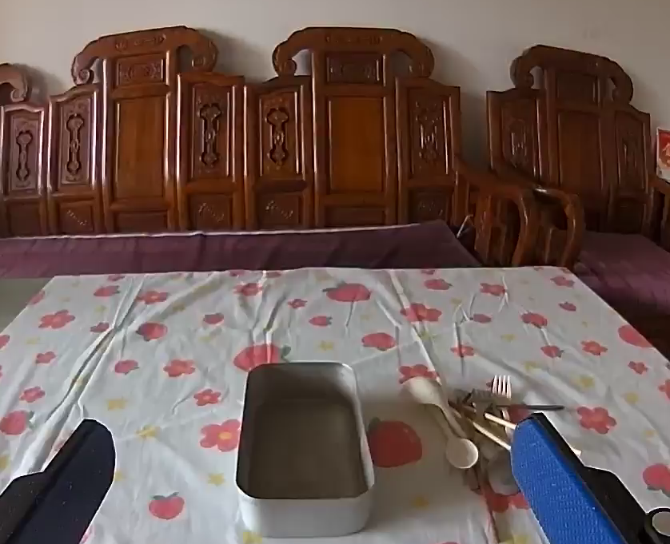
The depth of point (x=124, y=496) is 420 mm.
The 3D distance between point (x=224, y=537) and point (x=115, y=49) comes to 1561 mm.
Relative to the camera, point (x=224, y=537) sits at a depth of 389 mm.
